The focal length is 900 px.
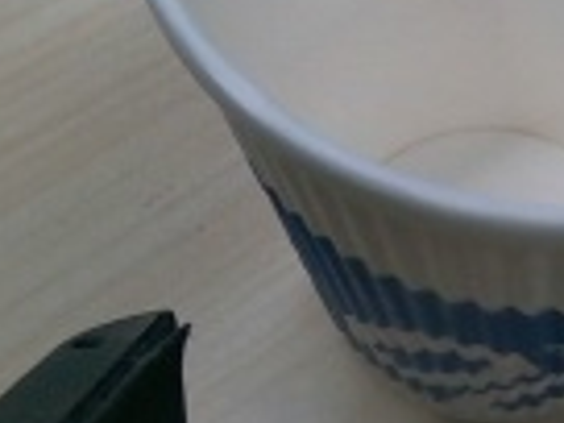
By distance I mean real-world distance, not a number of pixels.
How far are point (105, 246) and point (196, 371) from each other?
0.03 meters

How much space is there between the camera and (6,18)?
0.21 m

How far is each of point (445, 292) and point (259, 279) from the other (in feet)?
0.27

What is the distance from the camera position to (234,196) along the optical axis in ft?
0.58

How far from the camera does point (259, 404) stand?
0.16 meters

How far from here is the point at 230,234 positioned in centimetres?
17.4

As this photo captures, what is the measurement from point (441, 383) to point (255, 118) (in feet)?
0.20

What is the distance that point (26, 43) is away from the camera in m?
0.20

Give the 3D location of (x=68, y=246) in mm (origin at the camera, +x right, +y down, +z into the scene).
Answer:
(-39, 7, 178)

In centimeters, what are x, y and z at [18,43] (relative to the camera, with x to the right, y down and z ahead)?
(-5.3, -3.4, 20.3)

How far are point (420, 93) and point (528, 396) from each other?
0.210 ft

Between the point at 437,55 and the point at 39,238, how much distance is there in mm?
82

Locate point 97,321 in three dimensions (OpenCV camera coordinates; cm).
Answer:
(-3.2, 2.0, 17.0)

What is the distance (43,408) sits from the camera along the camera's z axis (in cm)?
8.2

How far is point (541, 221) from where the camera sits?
71mm

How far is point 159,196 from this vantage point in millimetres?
180

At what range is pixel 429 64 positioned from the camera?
0.16 m

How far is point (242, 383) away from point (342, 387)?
0.02 m
